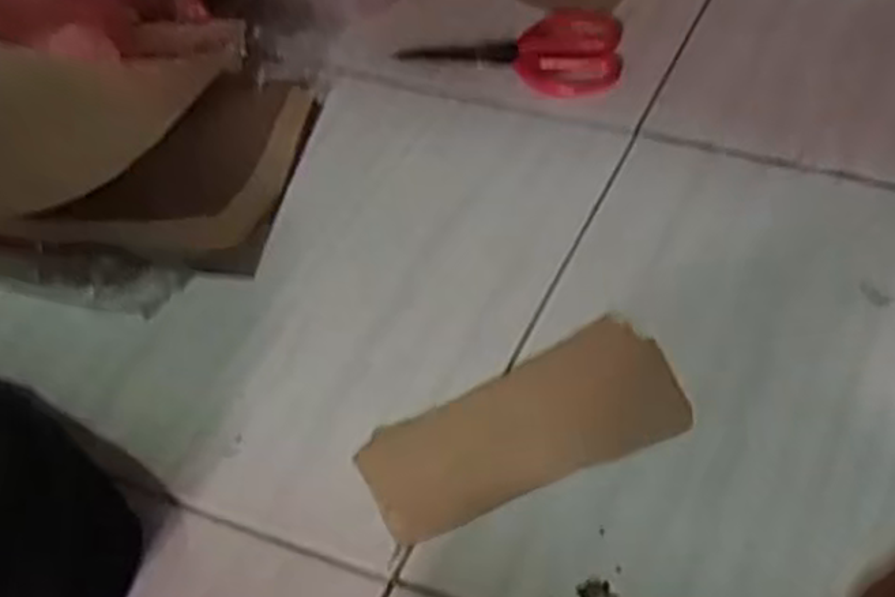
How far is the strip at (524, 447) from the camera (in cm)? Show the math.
Edge pixels: (377, 508), (669, 364)
True size: about 20.4 cm
Apparent size = sqrt((669 - 377)^2 + (508 - 364)^2) = 326 px
Focal length: about 1020 px
Depth = focal length * true size / apparent size = 1020 * 20.4 / 326 = 63.8 cm
